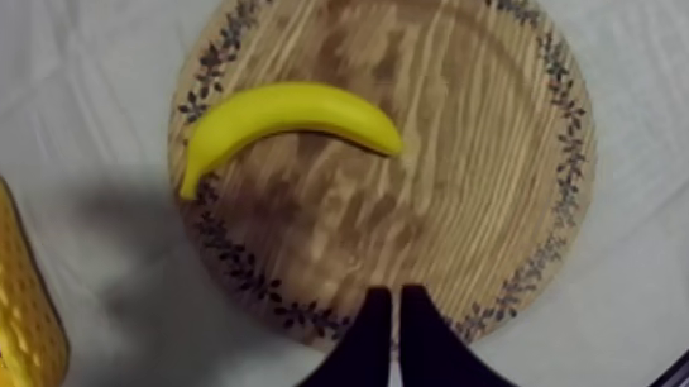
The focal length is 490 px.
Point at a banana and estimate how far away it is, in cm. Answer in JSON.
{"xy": [281, 106], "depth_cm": 29.7}
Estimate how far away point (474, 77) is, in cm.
33.5
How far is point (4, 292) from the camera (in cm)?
24.3
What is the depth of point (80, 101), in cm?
31.4
